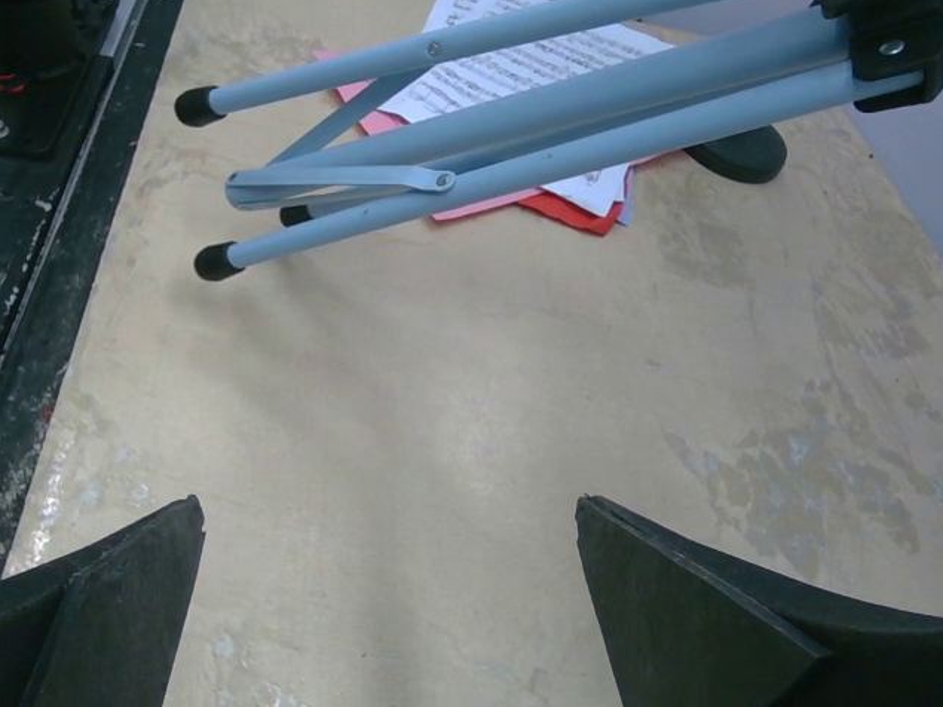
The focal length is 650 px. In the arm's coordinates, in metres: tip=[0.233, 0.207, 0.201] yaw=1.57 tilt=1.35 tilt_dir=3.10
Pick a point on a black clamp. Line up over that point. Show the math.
Black clamp: pixel (909, 27)
Spot straight below the gripper: (310, 667)
Error right in the picture ≈ 0.146 m
Error up in the picture ≈ 0.135 m
Picture right, in the arm's axes = (cos(yaw), sin(yaw)) = (cos(1.57), sin(1.57)) = (0.001, 1.000)
Picture up, in the arm's axes = (-sin(yaw), cos(yaw)) = (-1.000, 0.001)
Move = error right × picture right + error up × picture up = 0.146 × (0.001, 1.000) + 0.135 × (-1.000, 0.001) = (-0.135, 0.146) m
Target = tip + move = (0.233, 0.207) + (-0.135, 0.146) = (0.098, 0.353) m
Distance to move = √((-0.135)² + 0.146²) = 0.199 m
Lined up before the move (within 0.02 m)? 0.199 ≥ 0.02, so no
